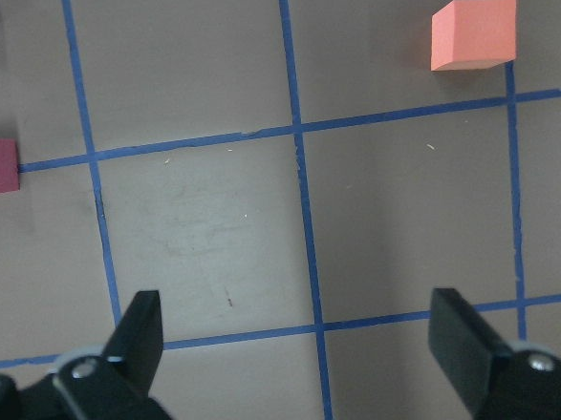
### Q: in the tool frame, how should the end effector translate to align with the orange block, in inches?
7.2 right; 5.2 up

